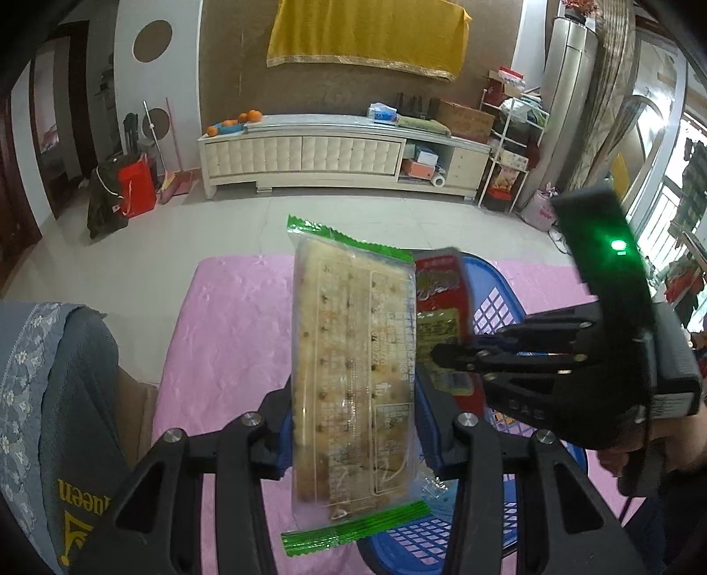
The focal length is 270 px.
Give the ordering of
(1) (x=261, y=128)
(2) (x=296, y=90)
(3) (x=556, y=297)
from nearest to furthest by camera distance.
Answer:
(3) (x=556, y=297), (1) (x=261, y=128), (2) (x=296, y=90)

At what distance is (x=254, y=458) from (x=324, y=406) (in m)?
0.03

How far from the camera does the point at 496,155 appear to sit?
4.422ft

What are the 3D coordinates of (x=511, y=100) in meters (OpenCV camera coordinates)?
(0.907, -1.154, 1.083)

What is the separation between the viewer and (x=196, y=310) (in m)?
0.33

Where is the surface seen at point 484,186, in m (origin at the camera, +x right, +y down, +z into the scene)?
(0.833, -0.728, 1.542)

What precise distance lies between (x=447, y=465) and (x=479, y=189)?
187.2 centimetres

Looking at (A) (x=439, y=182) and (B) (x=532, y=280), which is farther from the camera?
(A) (x=439, y=182)

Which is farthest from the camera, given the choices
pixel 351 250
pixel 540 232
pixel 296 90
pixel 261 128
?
pixel 540 232

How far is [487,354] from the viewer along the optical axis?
15.8cm

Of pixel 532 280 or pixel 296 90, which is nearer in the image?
pixel 532 280

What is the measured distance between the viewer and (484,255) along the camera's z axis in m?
1.27

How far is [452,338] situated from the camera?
173 millimetres

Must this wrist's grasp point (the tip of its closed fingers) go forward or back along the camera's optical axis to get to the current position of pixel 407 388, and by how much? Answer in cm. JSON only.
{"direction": "back", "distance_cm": 2.4}

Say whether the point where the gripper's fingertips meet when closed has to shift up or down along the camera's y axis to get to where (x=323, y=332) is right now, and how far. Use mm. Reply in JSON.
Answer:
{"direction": "up", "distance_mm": 22}

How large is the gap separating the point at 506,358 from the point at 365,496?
11.1 centimetres

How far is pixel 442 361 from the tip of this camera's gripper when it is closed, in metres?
0.07

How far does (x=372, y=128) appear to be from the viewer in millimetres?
1213

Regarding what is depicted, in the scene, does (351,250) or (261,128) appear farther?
(261,128)

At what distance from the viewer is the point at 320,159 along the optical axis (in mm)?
1312

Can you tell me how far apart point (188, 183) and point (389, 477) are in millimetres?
1950

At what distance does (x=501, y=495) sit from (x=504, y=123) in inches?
70.96

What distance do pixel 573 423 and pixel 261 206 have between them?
1.46 metres

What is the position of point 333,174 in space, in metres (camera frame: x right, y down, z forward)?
(-0.132, -0.674, 1.384)

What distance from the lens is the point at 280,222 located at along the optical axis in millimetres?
1227

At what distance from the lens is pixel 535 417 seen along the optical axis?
9.7 cm

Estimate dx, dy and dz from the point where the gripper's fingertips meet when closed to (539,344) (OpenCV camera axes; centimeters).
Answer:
(12.0, -0.3, 1.8)
